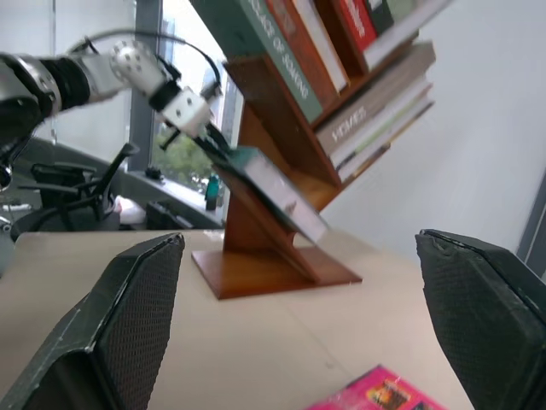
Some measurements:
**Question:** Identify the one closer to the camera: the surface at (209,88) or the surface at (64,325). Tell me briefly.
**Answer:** Looks like the surface at (64,325).

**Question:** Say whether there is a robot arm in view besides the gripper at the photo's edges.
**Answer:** Yes, there is.

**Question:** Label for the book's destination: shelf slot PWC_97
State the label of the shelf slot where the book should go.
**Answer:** PWC_97

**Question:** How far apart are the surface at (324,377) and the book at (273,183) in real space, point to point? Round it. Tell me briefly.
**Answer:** roughly 9 in

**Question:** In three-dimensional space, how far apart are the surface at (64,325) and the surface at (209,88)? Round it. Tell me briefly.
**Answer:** I get 18 in.

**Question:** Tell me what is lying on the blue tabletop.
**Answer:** The tabletop is beige rather than blue, and a pink book or booklet is lying on it.

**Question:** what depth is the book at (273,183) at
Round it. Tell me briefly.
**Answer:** Roughly 18 in from the viewpoint.

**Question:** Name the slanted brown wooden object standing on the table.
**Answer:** A bookshelf

